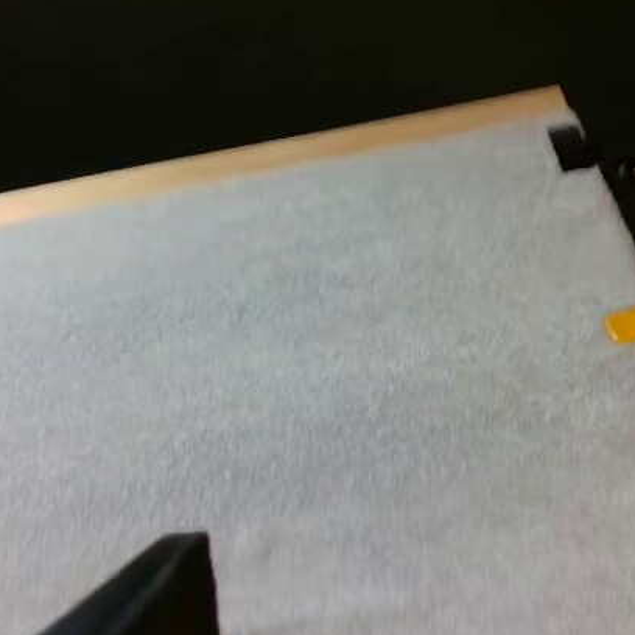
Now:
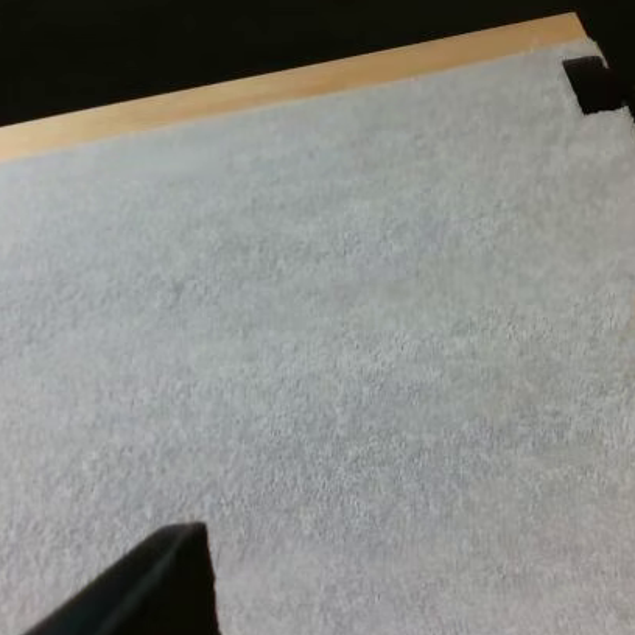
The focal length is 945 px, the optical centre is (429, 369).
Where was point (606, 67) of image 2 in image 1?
[582, 135]
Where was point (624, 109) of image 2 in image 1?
[596, 168]
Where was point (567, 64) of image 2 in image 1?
[550, 131]
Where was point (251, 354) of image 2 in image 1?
[301, 360]
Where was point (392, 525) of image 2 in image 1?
[413, 483]
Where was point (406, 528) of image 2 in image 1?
[423, 485]
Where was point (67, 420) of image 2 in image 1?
[159, 411]
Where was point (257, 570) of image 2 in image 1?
[312, 516]
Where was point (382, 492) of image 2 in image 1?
[404, 460]
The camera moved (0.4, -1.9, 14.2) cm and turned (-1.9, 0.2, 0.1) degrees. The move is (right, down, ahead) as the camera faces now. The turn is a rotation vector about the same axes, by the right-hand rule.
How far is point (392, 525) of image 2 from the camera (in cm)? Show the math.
Same point in image 1: (413, 483)
Lens distortion: small
Without the rotation = (413, 483) rotated by (1.9, -0.2, -0.1) degrees = (410, 451)
Shift in y = 451 - 525 = -74 px
Pixels from centre = 451 - 369 = 82 px
Depth = (focal length * move down - pixels from centre * move ahead) / shift = (945 * (-1.9) - 82 * 14.2) / (-74) = (-1795.5 - 1164.4) / (-74) = -2959.9 / (-74) = 40.0 cm
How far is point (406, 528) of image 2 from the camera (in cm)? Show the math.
Same point in image 1: (423, 485)
Lens distortion: small
Without the rotation = (423, 485) rotated by (1.9, -0.2, -0.1) degrees = (420, 453)
Shift in y = 453 - 528 = -75 px
Pixels from centre = 453 - 369 = 84 px
Depth = (focal length * move down - pixels from centre * move ahead) / shift = (945 * (-1.9) - 84 * 14.2) / (-75) = (-1795.5 - 1192.8) / (-75) = -2988.3 / (-75) = 39.8 cm
